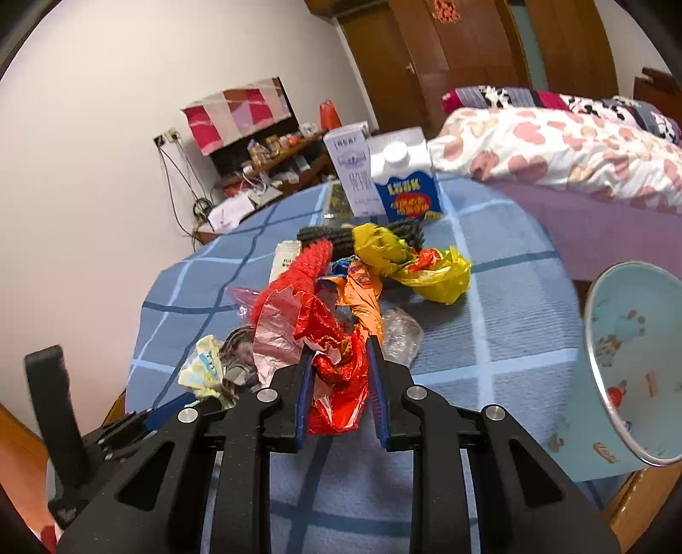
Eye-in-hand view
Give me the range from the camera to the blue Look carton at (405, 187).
~0.29 m
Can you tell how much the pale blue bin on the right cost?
No, I can't tell its price from the photo.
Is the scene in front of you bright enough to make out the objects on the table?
Yes, the scene is well lit and the objects on the table are easy to make out.
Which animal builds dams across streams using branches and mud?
The beaver
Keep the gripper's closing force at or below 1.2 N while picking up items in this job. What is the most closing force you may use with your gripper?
You've set the limit at 1.2 N.
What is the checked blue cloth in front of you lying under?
It is under a pile of crumpled wrappers and some cartons.
